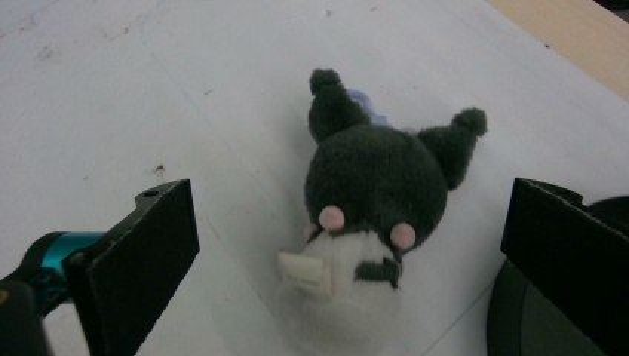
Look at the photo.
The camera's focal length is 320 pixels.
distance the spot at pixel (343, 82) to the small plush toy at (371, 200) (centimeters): 11
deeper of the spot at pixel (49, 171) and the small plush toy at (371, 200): spot at pixel (49, 171)
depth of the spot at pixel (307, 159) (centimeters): 19
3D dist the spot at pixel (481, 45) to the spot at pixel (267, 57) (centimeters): 14
